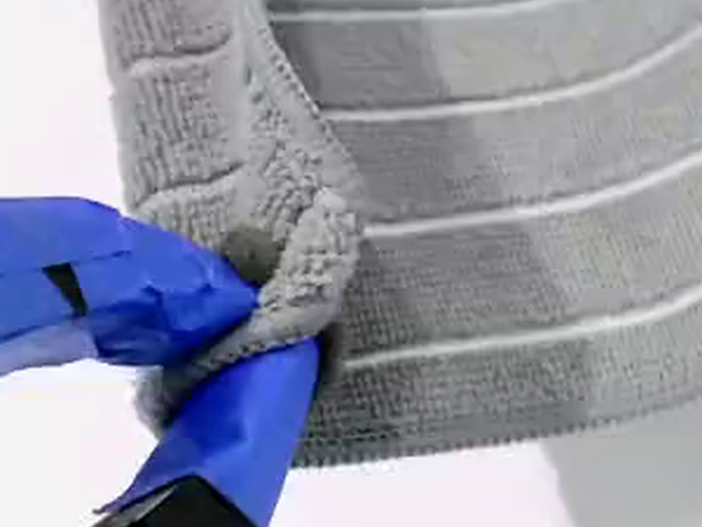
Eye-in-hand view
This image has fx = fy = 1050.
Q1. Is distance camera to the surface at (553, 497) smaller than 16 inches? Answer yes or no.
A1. Yes

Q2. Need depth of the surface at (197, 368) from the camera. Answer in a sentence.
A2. From the lens, the surface at (197, 368) is about 12.9 centimeters away.

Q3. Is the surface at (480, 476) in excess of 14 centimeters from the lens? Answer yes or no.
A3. Yes

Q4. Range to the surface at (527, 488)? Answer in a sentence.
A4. From where the picture was taken, the surface at (527, 488) is about 22.3 centimeters away.

